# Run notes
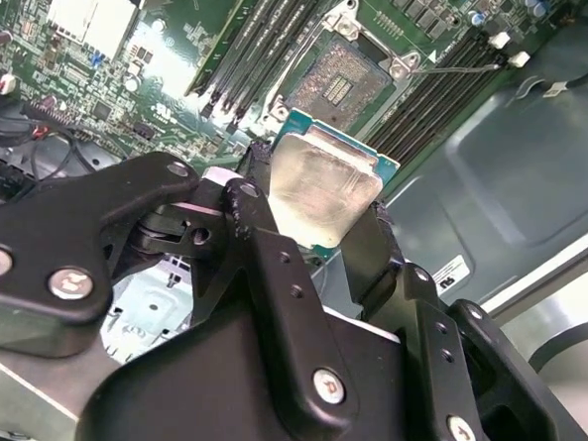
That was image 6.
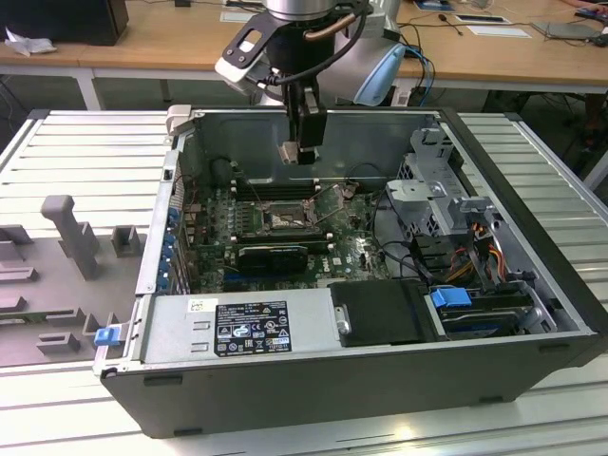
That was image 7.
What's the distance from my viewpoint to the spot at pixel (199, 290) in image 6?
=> 105 millimetres
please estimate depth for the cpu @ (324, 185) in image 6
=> 144 millimetres
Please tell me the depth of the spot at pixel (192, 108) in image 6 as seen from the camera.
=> 285 millimetres
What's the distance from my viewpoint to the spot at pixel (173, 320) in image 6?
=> 297 millimetres
